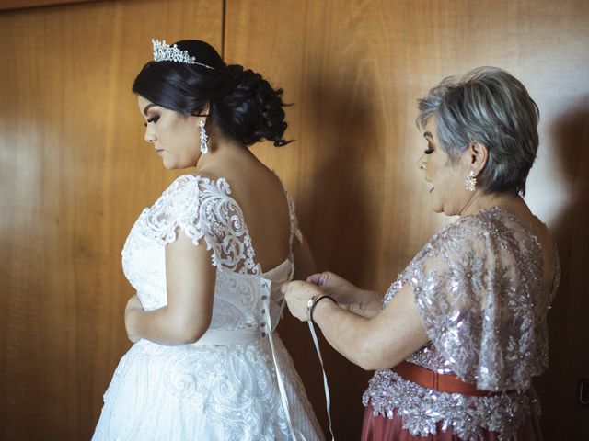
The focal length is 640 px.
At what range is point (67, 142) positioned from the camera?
2.86 meters

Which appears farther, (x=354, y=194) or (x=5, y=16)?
(x=5, y=16)

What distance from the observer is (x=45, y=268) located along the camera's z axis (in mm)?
2947

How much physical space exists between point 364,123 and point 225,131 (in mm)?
723

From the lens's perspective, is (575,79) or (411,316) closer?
(411,316)

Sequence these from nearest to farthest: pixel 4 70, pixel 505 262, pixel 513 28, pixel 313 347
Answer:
1. pixel 505 262
2. pixel 513 28
3. pixel 313 347
4. pixel 4 70

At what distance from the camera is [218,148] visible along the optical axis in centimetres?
169

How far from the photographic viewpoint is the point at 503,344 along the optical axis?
1298 mm

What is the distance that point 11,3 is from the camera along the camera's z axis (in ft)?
9.49

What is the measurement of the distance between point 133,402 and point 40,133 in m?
1.70

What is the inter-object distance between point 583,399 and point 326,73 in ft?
4.52

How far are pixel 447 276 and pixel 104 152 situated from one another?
75.6 inches

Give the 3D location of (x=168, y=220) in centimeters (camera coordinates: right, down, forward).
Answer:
(-29, 0, 150)

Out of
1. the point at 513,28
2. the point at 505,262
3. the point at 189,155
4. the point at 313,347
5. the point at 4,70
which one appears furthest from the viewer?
the point at 4,70

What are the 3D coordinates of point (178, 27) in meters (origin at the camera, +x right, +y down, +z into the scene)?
(-0.47, -0.78, 2.58)

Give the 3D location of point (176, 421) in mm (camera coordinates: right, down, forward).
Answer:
(-290, 492, 1572)

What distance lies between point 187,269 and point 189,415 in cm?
39

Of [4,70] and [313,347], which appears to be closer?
[313,347]

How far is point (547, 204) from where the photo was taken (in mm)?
1995

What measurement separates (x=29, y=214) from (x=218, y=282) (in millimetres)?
1762

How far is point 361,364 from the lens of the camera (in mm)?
1343

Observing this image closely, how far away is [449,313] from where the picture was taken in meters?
1.26

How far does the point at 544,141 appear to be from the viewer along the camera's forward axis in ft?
6.52
